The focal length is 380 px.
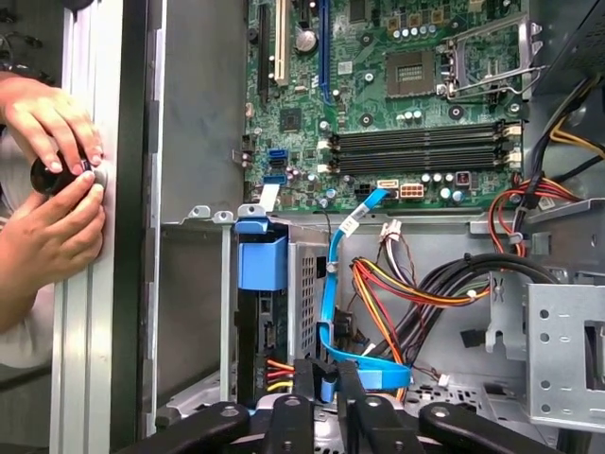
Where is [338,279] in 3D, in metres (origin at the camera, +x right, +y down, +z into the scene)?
(0.034, 0.044, 0.347)

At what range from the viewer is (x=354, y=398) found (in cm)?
11.7

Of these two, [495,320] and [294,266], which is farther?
[495,320]

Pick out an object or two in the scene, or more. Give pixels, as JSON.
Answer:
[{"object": "blue data cable", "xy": [331, 284]}]

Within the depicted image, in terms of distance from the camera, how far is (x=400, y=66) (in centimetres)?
32.9

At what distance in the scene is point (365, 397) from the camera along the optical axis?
4.55 inches

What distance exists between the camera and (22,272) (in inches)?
17.08

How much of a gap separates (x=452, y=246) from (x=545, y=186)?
8.7 centimetres

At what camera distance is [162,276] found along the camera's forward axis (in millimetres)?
253

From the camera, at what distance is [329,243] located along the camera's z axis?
29.7 cm

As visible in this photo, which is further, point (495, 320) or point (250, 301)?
point (495, 320)

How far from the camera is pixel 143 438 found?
0.215 meters

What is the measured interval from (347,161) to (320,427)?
216 mm

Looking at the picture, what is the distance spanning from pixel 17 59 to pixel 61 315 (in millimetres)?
1787

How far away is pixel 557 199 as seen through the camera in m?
0.256

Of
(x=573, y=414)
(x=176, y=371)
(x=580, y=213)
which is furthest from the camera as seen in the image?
(x=176, y=371)

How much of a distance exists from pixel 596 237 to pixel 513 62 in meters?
0.192

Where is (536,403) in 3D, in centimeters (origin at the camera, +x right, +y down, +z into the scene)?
(10.3, 7.5, 16.2)
